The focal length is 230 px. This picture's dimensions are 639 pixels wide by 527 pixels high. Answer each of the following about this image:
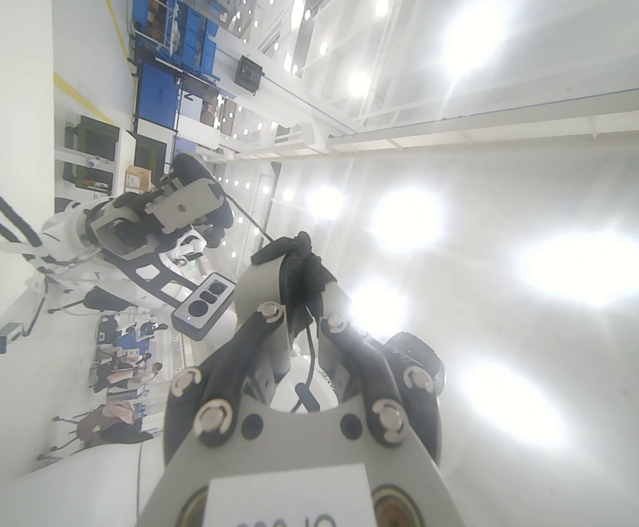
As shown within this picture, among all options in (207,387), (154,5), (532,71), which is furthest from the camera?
(154,5)

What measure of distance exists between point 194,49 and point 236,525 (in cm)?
609.0

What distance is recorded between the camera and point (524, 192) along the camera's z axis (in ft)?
8.895

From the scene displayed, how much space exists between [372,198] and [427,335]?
8.206 feet

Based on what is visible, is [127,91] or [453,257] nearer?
[453,257]

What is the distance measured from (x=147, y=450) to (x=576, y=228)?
349.0cm

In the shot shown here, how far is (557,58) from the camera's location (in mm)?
2491

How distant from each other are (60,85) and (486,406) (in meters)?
5.465

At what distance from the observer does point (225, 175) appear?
7.020m

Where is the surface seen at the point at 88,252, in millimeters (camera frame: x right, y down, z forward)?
(-221, -10, 207)

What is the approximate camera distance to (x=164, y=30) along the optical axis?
389.2 centimetres

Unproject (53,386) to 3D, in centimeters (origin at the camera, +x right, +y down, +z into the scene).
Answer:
(-321.2, 148.7, 259.3)

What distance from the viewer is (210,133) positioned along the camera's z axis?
576.0 centimetres

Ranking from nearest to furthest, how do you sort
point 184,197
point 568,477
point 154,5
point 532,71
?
point 184,197
point 568,477
point 532,71
point 154,5

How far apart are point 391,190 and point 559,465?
3787mm

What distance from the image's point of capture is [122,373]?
12.687ft

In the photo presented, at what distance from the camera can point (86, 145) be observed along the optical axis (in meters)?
2.081

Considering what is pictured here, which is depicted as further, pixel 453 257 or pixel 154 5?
pixel 154 5

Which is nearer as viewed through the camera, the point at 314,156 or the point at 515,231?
the point at 515,231

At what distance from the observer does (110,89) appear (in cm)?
315.0

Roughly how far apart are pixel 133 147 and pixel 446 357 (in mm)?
4266

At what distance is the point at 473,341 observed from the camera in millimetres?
2981

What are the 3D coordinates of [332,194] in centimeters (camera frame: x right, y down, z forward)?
(26.6, -153.8, 512.1)
